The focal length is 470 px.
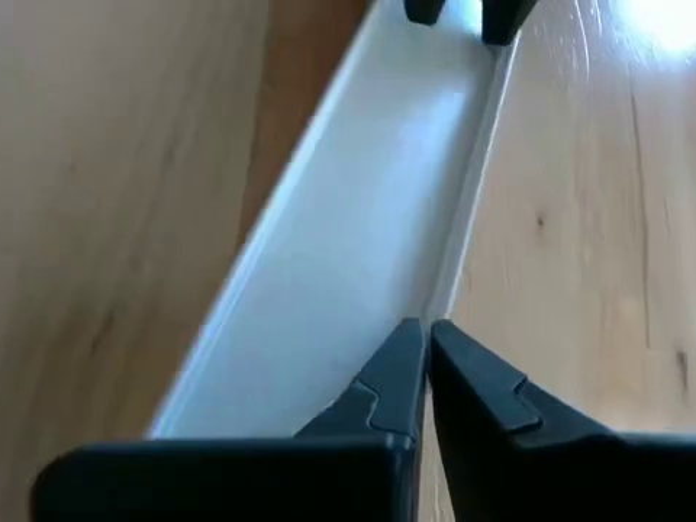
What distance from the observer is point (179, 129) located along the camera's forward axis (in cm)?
12.2

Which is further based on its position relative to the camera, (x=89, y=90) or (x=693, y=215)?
(x=693, y=215)

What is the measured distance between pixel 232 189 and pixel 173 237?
0.77 inches

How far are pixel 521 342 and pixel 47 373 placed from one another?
13.6 centimetres

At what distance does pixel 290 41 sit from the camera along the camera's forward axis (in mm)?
139

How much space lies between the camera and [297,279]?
116mm

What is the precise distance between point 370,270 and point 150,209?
5.6 cm

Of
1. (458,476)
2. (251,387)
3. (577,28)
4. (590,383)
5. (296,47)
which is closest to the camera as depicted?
(458,476)

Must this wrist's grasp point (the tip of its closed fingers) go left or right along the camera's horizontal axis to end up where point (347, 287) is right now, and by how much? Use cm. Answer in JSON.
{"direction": "left", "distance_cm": 1.9}

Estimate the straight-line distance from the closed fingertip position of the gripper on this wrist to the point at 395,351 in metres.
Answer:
0.027

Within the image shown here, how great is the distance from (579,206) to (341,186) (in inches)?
4.33

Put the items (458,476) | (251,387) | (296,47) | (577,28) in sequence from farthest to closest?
(577,28), (296,47), (251,387), (458,476)

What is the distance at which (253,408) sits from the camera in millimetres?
101

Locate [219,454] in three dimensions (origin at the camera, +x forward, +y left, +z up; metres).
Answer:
(0.035, 0.009, -0.014)

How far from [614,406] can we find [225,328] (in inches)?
6.04

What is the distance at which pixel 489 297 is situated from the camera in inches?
6.16

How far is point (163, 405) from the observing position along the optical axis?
10.9cm

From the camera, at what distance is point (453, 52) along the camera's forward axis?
16.4 centimetres

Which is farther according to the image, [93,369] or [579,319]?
[579,319]

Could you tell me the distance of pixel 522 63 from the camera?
0.183 m

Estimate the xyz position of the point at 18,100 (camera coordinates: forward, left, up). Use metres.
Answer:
(0.108, 0.072, 0.035)

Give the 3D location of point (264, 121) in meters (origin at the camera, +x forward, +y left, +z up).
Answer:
(0.132, 0.023, 0.039)

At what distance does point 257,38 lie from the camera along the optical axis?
135 mm

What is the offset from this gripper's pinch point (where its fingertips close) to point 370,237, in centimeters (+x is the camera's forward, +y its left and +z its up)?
(2.1, 1.3, 2.5)

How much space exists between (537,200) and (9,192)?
160 mm

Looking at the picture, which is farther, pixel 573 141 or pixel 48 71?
pixel 573 141

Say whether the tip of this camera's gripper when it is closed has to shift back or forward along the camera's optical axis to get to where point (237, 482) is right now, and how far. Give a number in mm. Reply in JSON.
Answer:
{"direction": "back", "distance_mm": 74}
